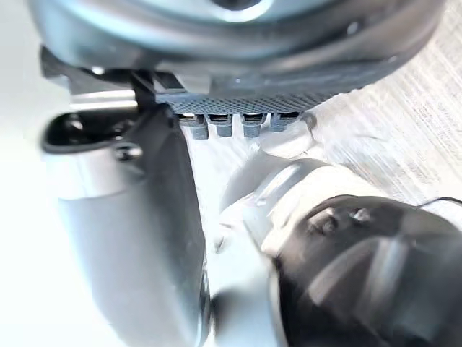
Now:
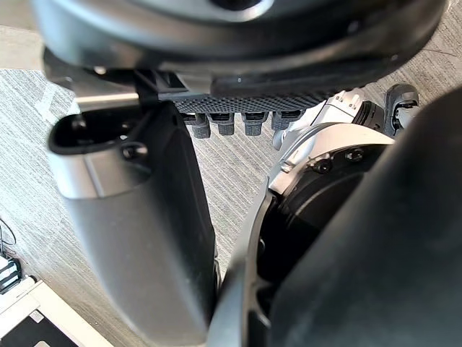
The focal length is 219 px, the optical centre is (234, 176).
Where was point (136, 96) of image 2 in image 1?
moved
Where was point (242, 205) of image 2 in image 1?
hidden
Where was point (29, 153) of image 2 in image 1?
out of view
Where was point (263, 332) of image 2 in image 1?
out of view
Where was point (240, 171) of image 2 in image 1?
hidden
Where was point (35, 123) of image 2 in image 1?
out of view
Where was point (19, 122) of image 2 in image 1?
out of view
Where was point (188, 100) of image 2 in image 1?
on the gripper
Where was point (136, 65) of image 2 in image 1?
on the gripper
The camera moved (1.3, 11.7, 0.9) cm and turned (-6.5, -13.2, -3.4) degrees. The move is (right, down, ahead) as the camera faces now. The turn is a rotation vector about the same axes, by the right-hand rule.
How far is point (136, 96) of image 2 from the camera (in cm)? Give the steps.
Match in image 1: it moved, so can't triangulate
Estimated depth ≈ 5.4 cm
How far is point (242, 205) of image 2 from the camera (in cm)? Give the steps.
Match in image 1: hidden, so can't triangulate
Estimated depth ≈ 74.6 cm
